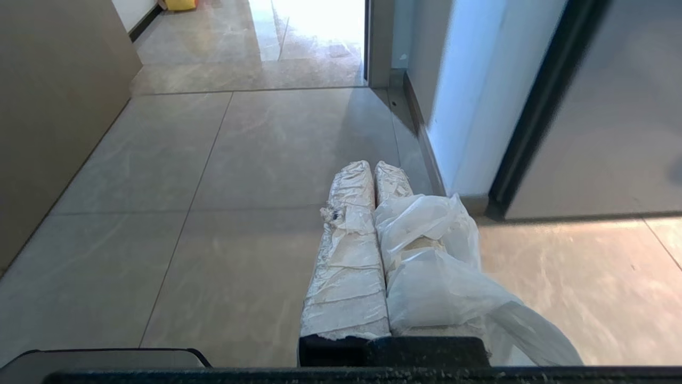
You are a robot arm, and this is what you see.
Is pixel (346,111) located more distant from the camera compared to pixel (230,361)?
yes
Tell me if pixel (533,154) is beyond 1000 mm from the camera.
no
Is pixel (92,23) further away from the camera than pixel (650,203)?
yes
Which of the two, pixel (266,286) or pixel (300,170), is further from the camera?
pixel (300,170)
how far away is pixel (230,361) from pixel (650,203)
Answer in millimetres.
1096
